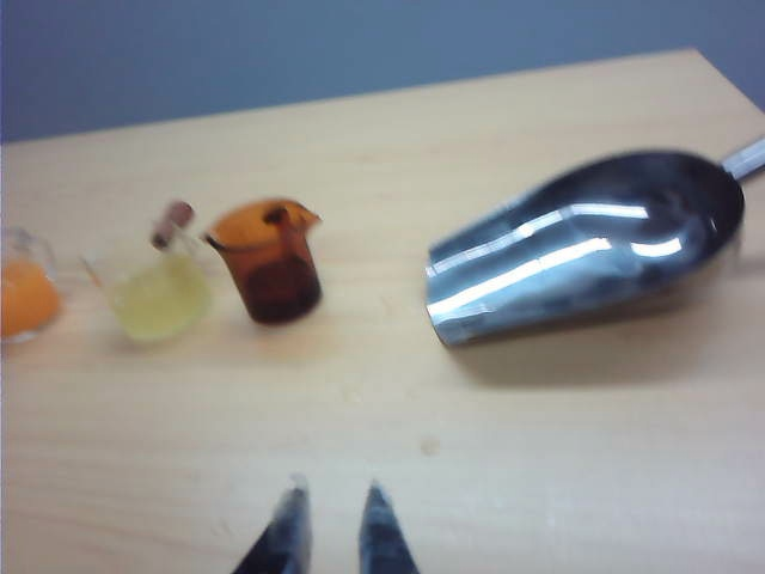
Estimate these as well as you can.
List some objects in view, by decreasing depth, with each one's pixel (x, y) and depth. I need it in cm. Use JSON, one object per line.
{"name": "orange juice glass mug", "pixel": [30, 299], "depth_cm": 37.0}
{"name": "yellow liquid glass cup", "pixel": [154, 295], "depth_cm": 33.7}
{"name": "orange juice glass mug", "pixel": [264, 249], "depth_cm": 30.5}
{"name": "metal scoop", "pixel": [616, 231], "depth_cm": 29.5}

